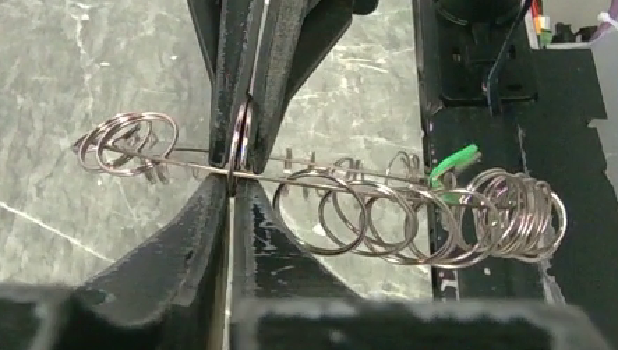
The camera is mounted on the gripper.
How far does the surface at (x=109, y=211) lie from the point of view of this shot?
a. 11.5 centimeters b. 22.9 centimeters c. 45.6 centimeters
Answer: c.
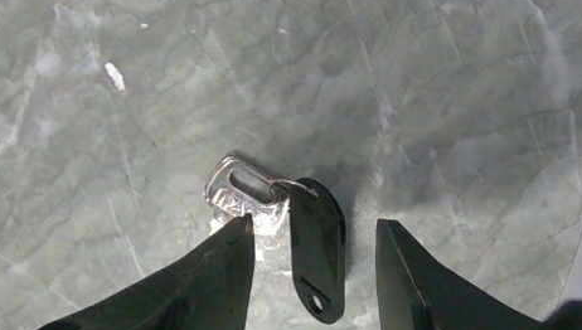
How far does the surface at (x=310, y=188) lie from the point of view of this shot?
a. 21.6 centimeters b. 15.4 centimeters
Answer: b.
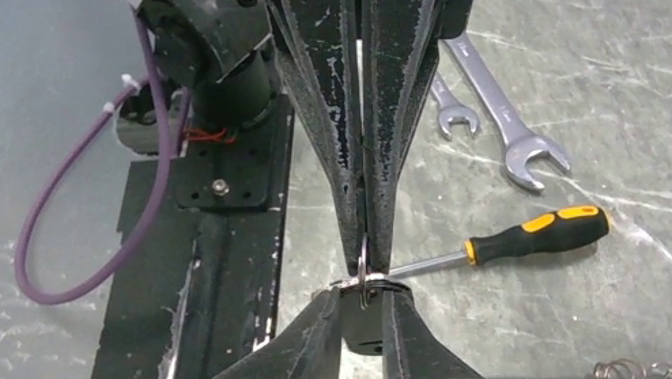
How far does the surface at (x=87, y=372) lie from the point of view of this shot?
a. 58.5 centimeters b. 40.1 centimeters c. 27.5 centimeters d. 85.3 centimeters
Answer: b.
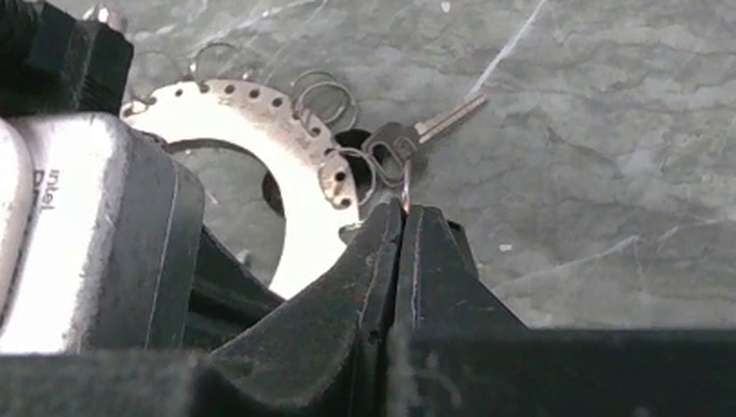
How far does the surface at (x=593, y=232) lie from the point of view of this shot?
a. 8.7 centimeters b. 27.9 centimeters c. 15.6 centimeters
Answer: b.
